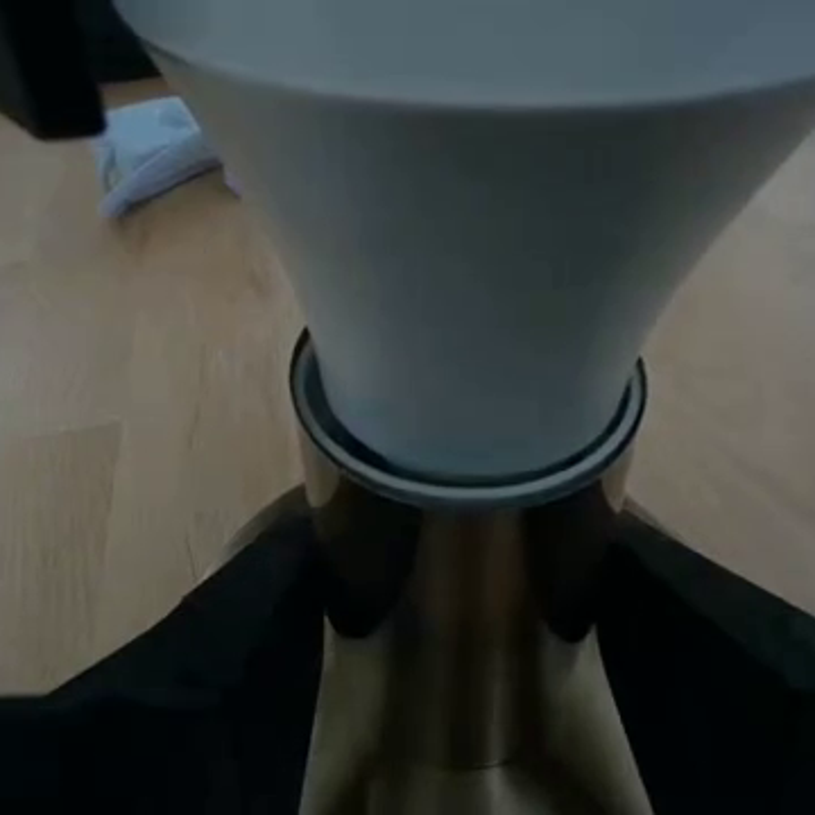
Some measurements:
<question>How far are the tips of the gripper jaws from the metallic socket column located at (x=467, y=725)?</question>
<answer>Approximately 0.026 meters</answer>
